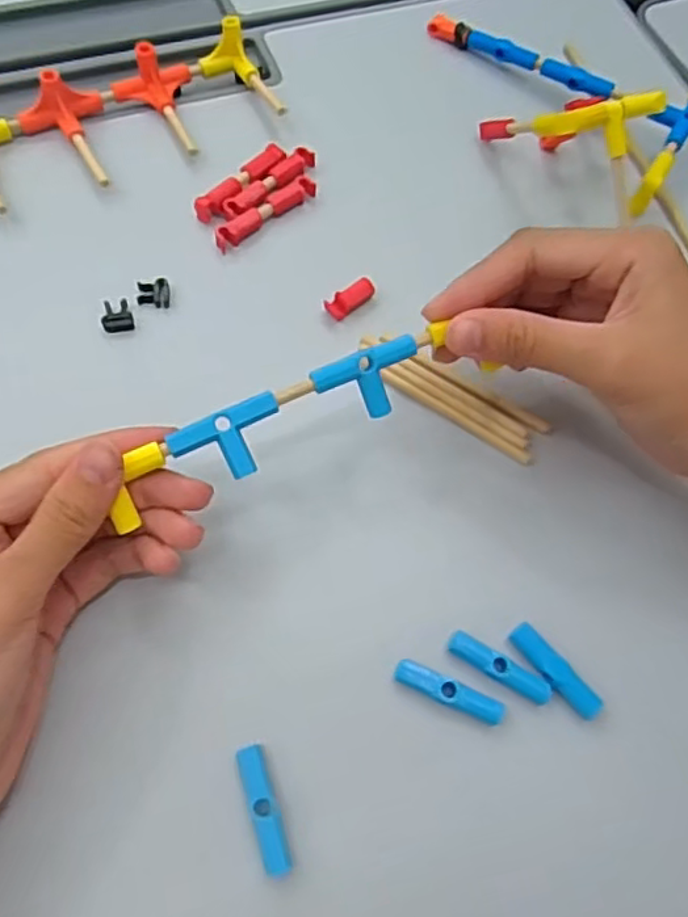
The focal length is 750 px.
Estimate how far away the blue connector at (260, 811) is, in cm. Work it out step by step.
Edge pixels: (246, 746), (283, 878)
True size ≈ 4.7 cm
Size in the image = sqrt((283 - 246)^2 + (878 - 746)^2) = 137 px
Depth = focal length * true size / size in the image = 750 * 4.7 / 137 = 25.7 cm
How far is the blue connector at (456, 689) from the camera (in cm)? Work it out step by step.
Edge pixels: (396, 667), (503, 718)
True size ≈ 4.4 cm
Size in the image = sqrt((503 - 396)^2 + (718 - 667)^2) = 119 px
Depth = focal length * true size / size in the image = 750 * 4.4 / 119 = 27.7 cm
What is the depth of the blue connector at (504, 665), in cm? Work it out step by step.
Edge pixels: (450, 638), (551, 698)
True size ≈ 4.5 cm
Size in the image = sqrt((551 - 450)^2 + (698 - 638)^2) = 117 px
Depth = focal length * true size / size in the image = 750 * 4.5 / 117 = 28.8 cm
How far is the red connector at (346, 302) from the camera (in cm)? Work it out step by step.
Edge pixels: (328, 315), (373, 282)
True size ≈ 2.6 cm
Size in the image = sqrt((373 - 328)^2 + (315 - 282)^2) = 56 px
Depth = focal length * true size / size in the image = 750 * 2.6 / 56 = 34.8 cm
